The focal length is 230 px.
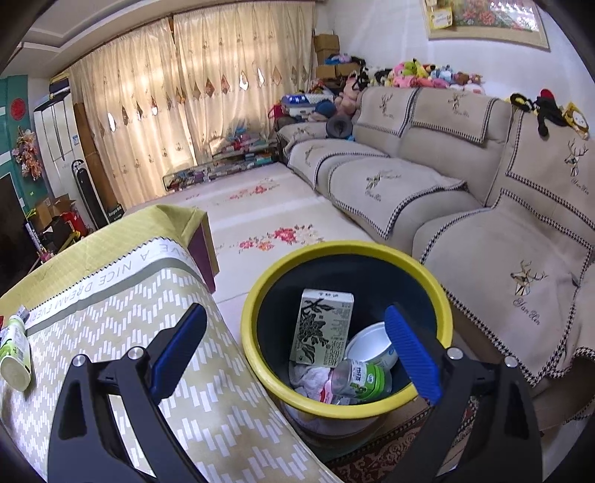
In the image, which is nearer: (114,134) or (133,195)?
(114,134)

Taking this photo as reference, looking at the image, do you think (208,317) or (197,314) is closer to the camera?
(197,314)

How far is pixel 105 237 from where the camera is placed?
0.970 feet

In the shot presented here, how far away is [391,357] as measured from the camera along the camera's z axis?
264 millimetres

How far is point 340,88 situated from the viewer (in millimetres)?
1919

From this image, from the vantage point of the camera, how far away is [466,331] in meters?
0.535

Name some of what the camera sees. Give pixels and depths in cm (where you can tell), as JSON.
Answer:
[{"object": "yellow-rimmed bin", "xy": [346, 249], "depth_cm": 30.8}, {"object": "carton", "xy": [321, 330], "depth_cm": 30.6}, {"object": "beige sofa", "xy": [502, 260]}]

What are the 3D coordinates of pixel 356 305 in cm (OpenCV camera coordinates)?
(9.6, 9.3, 33.6)

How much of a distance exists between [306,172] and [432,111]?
98.6cm

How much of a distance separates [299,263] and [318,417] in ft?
0.637

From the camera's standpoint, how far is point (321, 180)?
138.7 centimetres

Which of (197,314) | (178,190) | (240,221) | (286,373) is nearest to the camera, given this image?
(197,314)

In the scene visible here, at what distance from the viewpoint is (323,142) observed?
157.9 cm

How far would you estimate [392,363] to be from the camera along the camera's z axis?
0.261 meters

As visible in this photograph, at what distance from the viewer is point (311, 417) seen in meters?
0.314

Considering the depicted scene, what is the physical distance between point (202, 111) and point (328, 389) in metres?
2.800

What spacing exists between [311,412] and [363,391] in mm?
118

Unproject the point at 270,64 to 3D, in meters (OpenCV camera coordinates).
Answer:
(-0.281, -2.076, 2.006)
